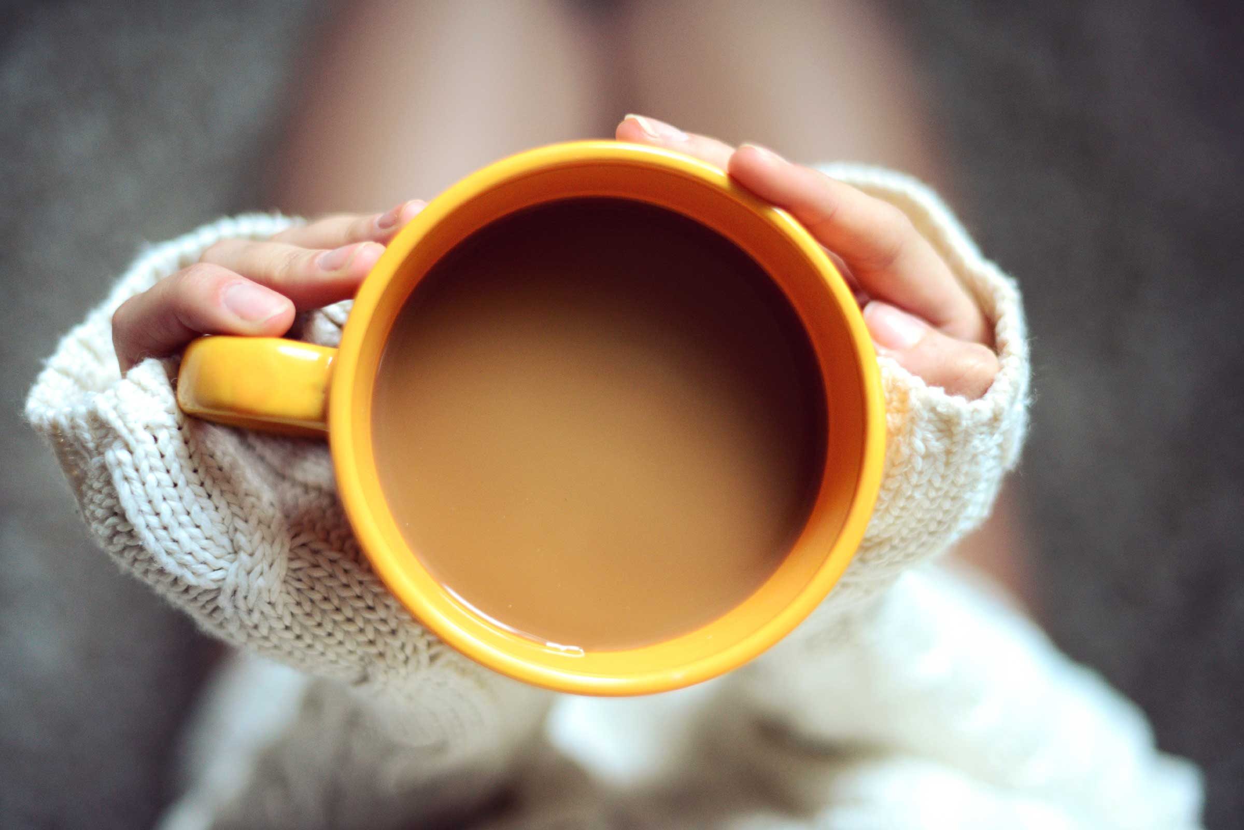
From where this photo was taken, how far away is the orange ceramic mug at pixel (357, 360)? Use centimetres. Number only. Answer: 19
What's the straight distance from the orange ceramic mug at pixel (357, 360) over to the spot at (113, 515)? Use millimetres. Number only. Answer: 69
